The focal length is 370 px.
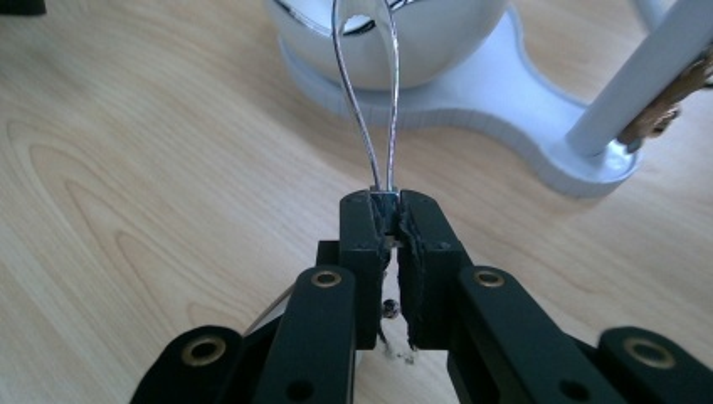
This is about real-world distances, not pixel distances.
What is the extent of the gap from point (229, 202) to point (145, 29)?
169 millimetres

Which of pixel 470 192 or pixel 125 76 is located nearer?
pixel 470 192

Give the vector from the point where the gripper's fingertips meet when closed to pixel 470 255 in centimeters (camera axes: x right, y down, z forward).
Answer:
(4.9, 2.1, 7.4)

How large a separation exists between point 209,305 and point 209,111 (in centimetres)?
12.3

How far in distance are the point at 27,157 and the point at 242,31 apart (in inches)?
6.20

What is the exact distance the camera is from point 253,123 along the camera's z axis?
0.226m

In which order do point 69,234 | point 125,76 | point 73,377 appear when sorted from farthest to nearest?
1. point 125,76
2. point 69,234
3. point 73,377

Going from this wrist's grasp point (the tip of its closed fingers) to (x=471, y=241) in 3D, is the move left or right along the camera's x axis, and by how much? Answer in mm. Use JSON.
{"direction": "right", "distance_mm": 51}

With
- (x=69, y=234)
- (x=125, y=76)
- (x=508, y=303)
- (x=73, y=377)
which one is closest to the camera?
(x=508, y=303)

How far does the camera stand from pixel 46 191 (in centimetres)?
20.2

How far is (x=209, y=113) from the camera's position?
0.752 feet

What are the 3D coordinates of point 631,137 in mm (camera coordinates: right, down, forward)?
(139, -32, 183)

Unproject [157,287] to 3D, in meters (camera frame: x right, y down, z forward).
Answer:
(-0.096, 0.042, 0.177)

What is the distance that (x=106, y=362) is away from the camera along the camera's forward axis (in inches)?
6.30

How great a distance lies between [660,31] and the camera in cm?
14.4

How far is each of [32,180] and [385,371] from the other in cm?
21.8

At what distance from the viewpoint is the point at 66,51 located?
25.6 cm

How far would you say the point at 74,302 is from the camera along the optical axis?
0.173 metres

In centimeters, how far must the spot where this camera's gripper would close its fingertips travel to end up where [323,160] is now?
10.9

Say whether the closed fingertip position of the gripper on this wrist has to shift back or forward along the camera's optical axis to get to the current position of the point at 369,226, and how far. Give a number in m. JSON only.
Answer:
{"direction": "back", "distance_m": 0.024}

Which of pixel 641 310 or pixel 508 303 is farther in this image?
pixel 641 310

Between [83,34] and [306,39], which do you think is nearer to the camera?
[306,39]

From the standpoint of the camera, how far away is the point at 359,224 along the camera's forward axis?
8.9cm

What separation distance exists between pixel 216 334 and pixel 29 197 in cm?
21.1

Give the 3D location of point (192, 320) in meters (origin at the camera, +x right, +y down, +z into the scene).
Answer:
(-0.076, 0.055, 0.169)

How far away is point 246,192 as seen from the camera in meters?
0.202

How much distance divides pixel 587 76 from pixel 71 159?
0.333 m
